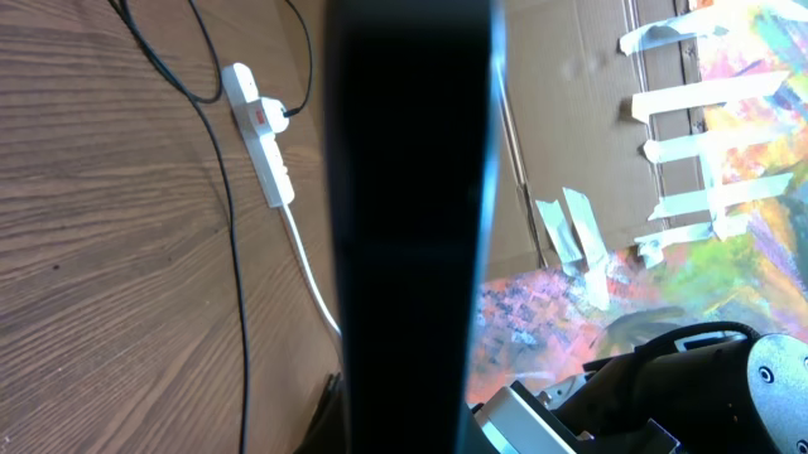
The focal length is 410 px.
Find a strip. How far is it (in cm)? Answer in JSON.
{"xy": [722, 90], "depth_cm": 92.7}
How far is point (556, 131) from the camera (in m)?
0.97
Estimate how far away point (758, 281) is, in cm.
104.9
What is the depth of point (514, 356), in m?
1.08
